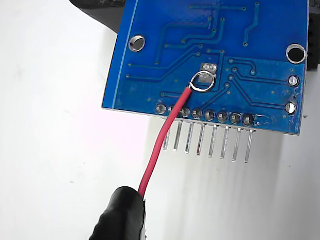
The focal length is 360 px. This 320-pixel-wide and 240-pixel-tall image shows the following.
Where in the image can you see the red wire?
(157, 146)

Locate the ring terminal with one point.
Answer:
[202,82]

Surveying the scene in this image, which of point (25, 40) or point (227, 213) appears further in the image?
point (25, 40)

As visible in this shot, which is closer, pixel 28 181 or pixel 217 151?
pixel 217 151

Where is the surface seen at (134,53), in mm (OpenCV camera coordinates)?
(-12, -30, 161)

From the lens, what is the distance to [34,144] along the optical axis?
28.3cm

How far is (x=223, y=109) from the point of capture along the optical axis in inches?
5.52

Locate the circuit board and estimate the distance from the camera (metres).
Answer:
(253, 43), 0.140 metres

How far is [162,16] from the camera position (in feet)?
0.522

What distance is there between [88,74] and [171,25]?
0.130 m

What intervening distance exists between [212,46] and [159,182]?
0.369 feet

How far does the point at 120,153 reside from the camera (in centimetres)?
24.7

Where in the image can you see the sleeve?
(121, 217)

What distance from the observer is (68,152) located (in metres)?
0.266

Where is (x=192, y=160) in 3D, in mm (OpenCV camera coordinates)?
(21, 25, 224)

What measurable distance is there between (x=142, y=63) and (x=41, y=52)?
177mm

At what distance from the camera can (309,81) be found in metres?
0.201

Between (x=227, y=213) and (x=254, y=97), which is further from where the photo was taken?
(x=227, y=213)

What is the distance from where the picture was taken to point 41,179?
0.898 ft

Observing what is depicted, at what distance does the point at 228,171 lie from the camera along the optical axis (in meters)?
0.213

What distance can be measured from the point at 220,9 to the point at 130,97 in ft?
0.185
